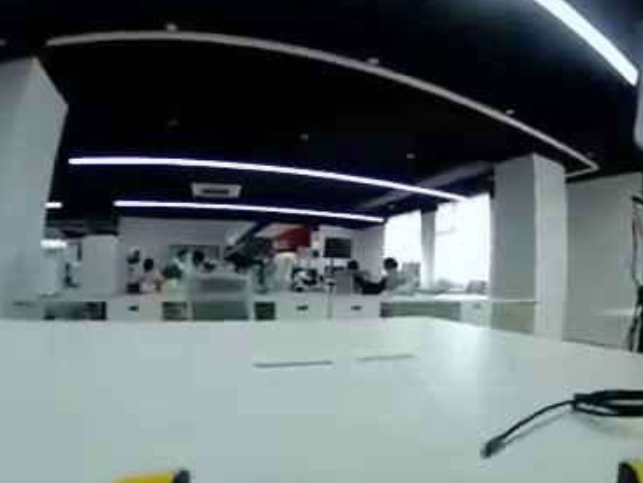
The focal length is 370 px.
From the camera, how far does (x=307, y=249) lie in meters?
6.27

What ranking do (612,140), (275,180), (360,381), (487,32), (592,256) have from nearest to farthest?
(360,381)
(487,32)
(612,140)
(592,256)
(275,180)

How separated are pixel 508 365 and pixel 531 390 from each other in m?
0.16

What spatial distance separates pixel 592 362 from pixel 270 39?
2.98m

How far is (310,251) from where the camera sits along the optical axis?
20.369 feet

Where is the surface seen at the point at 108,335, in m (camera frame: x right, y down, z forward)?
(-0.534, 0.199, 0.781)

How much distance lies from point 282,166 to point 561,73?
12.252 feet

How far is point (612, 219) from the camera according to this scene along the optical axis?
397.4cm

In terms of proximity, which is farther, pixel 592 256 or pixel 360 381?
pixel 592 256

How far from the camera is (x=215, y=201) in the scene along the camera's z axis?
6.21 m

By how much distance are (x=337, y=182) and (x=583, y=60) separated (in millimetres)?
4075

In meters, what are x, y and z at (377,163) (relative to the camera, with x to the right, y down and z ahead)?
(0.777, -1.141, 5.255)

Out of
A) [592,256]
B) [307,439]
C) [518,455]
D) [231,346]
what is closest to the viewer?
[518,455]

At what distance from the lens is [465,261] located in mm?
5451

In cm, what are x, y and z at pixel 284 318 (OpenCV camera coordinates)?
(-27.0, 53.3, 259.8)

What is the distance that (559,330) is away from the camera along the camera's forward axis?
153.78 inches

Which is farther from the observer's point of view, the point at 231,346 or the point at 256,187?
the point at 256,187

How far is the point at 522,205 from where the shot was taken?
4226mm

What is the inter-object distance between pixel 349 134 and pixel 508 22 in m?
2.50

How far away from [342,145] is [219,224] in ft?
9.52

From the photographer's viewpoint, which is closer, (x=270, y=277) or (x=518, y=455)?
(x=518, y=455)

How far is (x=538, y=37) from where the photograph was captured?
2273 mm

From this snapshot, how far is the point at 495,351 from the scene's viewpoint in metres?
0.68
